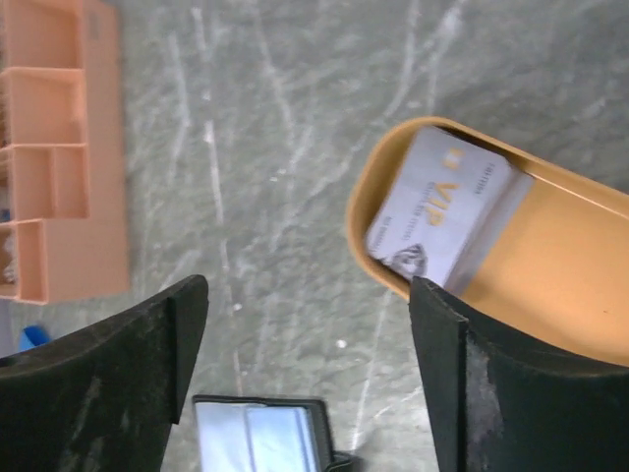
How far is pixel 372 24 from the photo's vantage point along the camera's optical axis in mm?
303

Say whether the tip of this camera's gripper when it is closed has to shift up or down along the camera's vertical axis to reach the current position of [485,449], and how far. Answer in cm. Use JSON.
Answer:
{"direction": "down", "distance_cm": 2.5}

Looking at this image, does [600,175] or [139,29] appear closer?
[600,175]

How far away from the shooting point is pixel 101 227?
46.4cm

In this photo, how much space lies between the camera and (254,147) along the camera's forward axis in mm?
373

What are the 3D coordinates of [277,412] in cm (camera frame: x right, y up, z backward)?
(-3.0, -14.6, -35.5)

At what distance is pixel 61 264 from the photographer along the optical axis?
429 millimetres

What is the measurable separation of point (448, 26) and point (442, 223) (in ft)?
0.44

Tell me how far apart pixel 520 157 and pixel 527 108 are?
0.121 feet

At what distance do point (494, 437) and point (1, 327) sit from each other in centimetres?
81.6

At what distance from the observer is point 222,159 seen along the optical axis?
396mm

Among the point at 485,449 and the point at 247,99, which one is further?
the point at 247,99

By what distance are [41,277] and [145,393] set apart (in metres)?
0.44

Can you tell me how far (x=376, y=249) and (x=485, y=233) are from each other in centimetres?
6.6

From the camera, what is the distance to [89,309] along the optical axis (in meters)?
0.54

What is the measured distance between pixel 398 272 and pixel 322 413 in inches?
5.76

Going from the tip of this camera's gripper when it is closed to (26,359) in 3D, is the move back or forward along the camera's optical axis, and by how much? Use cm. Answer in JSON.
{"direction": "back", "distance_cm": 6.8}

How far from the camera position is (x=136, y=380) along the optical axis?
0.10m

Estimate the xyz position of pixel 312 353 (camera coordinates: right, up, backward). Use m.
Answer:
(-0.002, -0.095, -0.344)

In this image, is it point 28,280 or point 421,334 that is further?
point 28,280

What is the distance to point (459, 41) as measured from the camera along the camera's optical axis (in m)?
0.27

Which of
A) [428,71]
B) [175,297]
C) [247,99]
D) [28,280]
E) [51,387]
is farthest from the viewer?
[28,280]

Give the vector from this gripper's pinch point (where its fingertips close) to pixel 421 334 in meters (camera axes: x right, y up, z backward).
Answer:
(0.037, -0.014, 0.013)

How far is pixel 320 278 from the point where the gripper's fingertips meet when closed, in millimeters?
189

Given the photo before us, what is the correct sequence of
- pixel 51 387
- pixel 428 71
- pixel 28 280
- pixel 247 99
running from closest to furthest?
pixel 51 387
pixel 428 71
pixel 247 99
pixel 28 280

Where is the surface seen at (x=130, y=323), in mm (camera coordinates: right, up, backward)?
(-43, -21, -101)

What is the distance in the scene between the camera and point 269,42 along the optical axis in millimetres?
358
